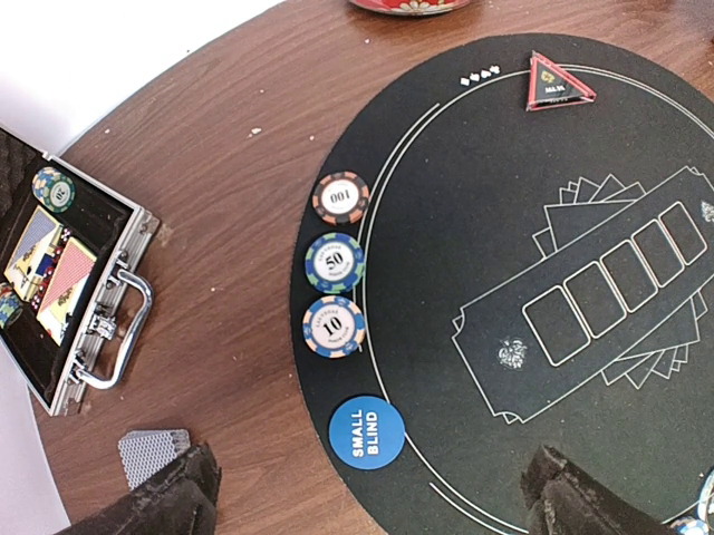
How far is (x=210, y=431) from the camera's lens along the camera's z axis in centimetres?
24.6

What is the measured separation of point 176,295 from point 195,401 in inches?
3.37

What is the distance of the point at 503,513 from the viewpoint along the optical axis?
0.20 meters

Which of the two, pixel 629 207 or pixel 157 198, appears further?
pixel 157 198

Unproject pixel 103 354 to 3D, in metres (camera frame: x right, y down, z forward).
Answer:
(-0.236, 0.069, 0.276)

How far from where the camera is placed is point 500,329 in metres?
0.23

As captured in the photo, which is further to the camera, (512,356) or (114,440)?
(114,440)

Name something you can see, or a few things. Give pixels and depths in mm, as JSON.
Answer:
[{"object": "open metal case", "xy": [85, 323], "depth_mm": 249}, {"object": "black mat", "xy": [502, 201], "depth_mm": 252}, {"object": "face-down card", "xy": [153, 454], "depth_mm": 231}, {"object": "blue Small Blind button", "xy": [366, 433], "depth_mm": 226}]

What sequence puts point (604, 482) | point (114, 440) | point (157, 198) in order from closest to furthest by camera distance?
point (604, 482), point (114, 440), point (157, 198)

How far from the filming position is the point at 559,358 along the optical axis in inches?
8.69

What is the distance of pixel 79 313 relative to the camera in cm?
24.9

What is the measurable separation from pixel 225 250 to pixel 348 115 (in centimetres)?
14.8

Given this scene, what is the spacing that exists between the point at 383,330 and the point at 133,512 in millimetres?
196

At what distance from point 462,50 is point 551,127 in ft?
0.36

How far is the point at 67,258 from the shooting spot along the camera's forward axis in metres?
0.28

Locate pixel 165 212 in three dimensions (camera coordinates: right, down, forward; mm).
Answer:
(-178, -59, 298)

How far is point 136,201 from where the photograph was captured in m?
0.31

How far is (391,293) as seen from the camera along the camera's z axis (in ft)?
0.81
